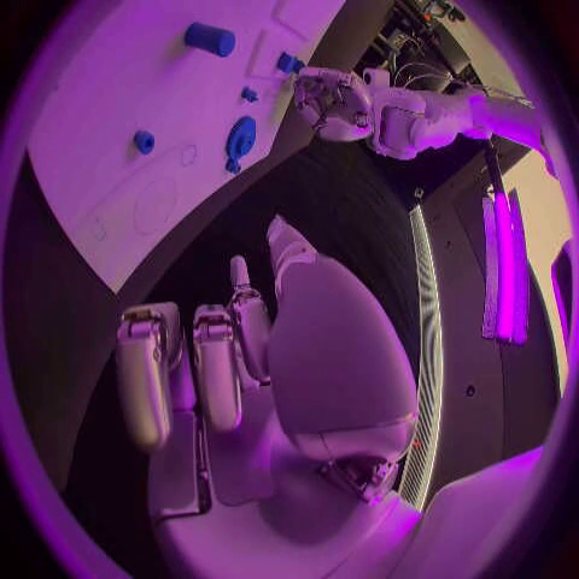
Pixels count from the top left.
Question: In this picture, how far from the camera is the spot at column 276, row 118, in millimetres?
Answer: 264 millimetres

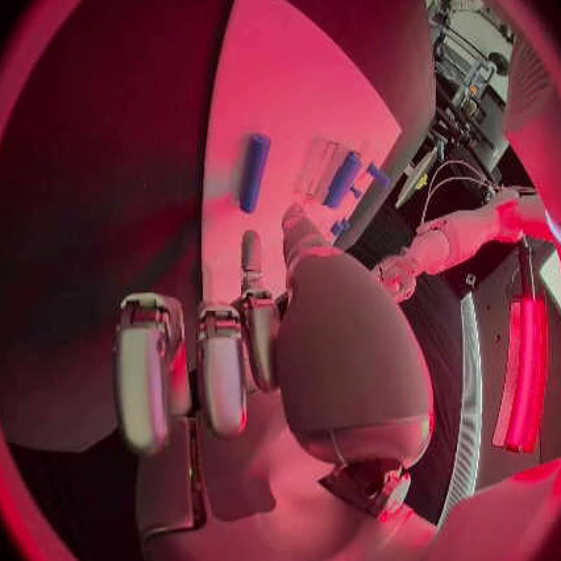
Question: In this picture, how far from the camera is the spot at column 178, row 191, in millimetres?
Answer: 102 millimetres

